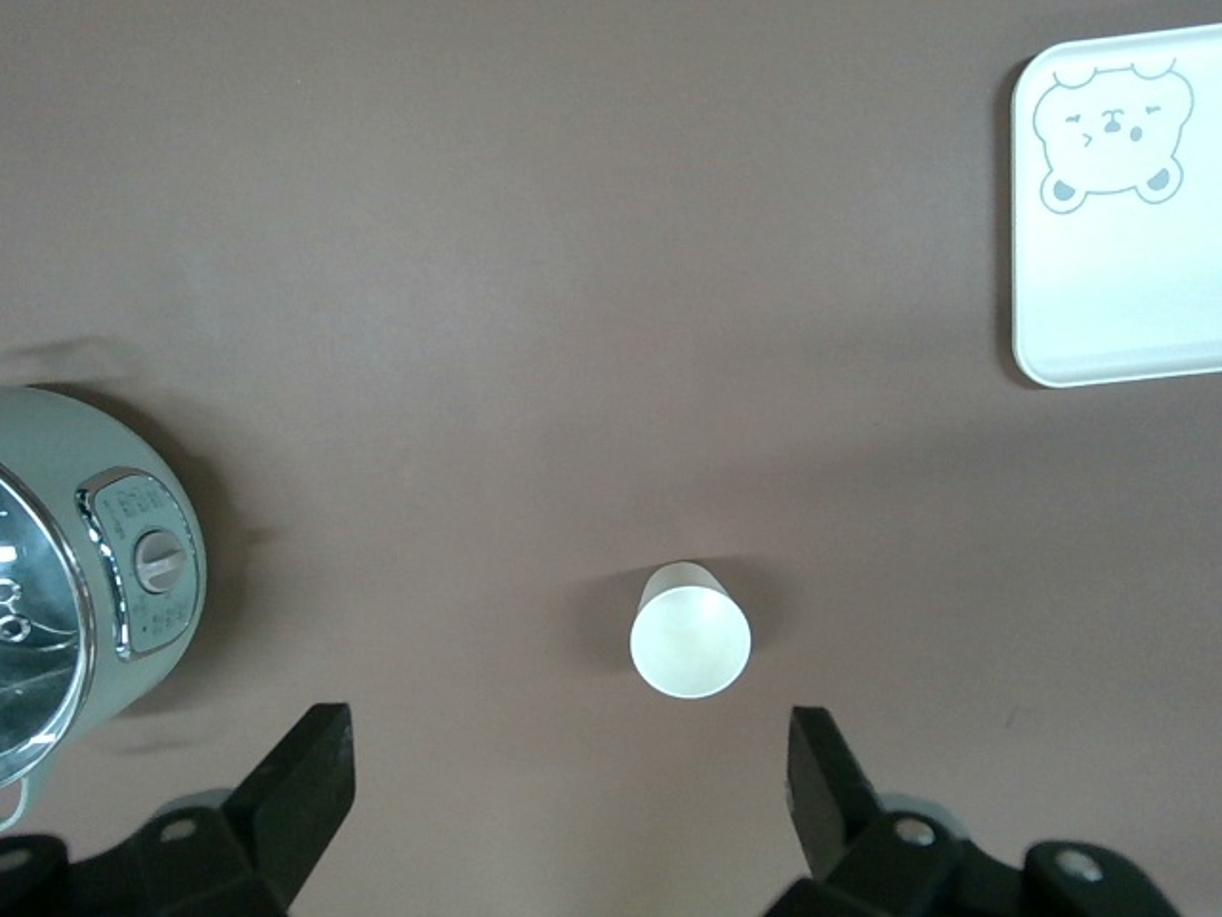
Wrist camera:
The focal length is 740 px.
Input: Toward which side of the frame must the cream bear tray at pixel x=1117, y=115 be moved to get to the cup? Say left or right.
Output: Left.
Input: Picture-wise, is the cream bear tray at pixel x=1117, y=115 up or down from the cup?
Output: Up.
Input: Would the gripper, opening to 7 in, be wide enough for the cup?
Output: Yes.
